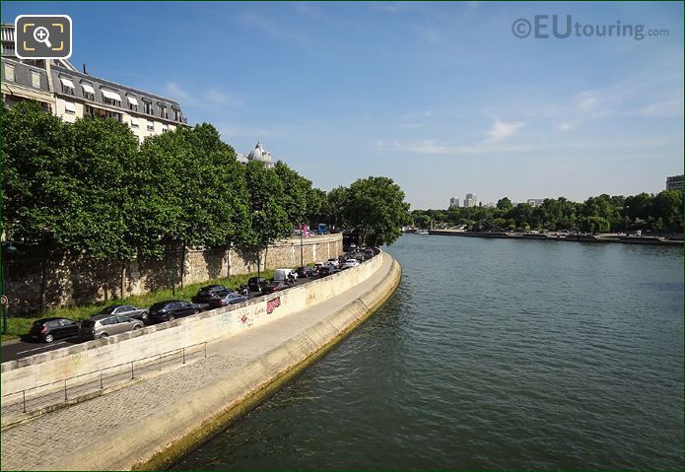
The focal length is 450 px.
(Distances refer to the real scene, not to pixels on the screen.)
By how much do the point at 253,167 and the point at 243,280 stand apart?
14.9 meters

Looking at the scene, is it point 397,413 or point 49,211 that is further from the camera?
point 49,211

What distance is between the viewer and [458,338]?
118ft

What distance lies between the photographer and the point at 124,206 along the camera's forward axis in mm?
32906

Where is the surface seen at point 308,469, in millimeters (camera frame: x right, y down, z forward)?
(-1369, 9540, 18500)

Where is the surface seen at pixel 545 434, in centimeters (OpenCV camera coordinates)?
(944, 921, 2106)

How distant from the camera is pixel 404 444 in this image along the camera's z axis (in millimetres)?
20234

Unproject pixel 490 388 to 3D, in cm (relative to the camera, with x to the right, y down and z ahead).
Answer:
(851, 880, 2608)

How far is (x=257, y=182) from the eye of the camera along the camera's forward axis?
55125 mm

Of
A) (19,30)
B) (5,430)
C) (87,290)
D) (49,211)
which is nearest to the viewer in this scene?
(5,430)

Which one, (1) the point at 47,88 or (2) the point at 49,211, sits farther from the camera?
(1) the point at 47,88

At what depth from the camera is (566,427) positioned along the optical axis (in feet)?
71.1

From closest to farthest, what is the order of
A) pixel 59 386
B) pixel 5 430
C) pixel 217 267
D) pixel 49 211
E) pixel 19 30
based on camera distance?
pixel 5 430, pixel 59 386, pixel 19 30, pixel 49 211, pixel 217 267

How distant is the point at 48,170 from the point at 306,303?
71.3ft

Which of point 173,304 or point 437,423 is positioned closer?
point 437,423

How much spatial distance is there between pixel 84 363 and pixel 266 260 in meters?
38.7

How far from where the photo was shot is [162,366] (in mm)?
23922

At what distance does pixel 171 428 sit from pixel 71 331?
11.5m

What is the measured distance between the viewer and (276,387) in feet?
86.2

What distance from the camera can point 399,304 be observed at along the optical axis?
51.2 metres

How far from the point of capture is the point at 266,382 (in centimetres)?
2575

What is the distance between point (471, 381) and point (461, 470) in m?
9.14

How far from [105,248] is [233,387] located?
15.2m
